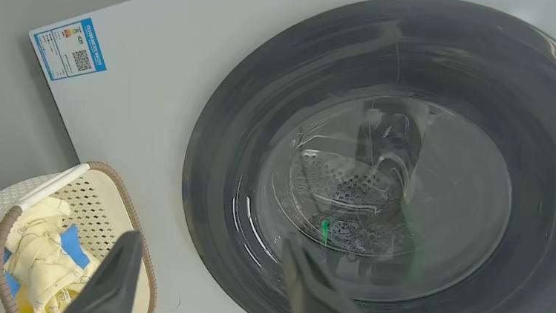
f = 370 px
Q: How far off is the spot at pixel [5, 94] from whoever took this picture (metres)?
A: 0.470m
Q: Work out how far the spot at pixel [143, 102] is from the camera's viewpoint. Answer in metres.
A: 0.447m
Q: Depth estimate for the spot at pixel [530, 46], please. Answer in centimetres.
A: 36.7cm
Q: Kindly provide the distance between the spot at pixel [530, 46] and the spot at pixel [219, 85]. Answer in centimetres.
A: 29.6cm
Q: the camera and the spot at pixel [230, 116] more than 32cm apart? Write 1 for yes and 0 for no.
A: 1
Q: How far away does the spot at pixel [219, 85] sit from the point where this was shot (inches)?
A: 16.9in
